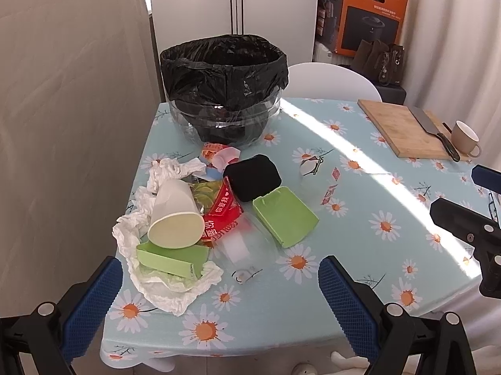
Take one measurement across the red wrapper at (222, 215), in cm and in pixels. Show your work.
Actual span: about 9.0 cm
Edge pixels: (206, 245), (234, 195)
Span in pixels = sqrt((234 - 206)^2 + (245 - 195)^2) = 57 px
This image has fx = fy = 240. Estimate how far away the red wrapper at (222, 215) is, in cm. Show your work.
Depth = focal length * actual span / span in pixels = 240 * 9.0 / 57 = 37.9 cm
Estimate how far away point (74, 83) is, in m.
0.520
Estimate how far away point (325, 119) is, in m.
0.564
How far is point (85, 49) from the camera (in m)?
0.544
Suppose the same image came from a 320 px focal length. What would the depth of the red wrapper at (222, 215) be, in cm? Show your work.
Depth = focal length * actual span / span in pixels = 320 * 9.0 / 57 = 50.5 cm
